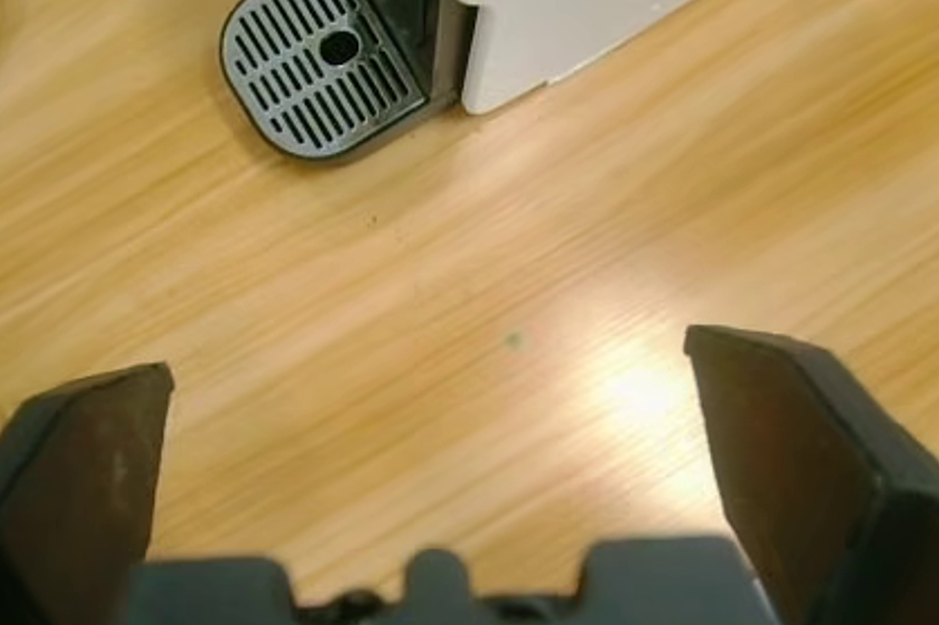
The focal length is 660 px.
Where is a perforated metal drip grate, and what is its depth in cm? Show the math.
Pixel: (317, 72)
Opposite edges: (245, 107), (380, 22)
Apparent size = sqrt((380 - 245)^2 + (107 - 22)^2) = 160 px
Physical size ≈ 7.4 cm
Distance = focal length * physical size / apparent size = 660 * 7.4 / 160 = 30.5 cm
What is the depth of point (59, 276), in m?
0.327
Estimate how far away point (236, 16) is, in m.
0.306
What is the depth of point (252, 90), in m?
0.308
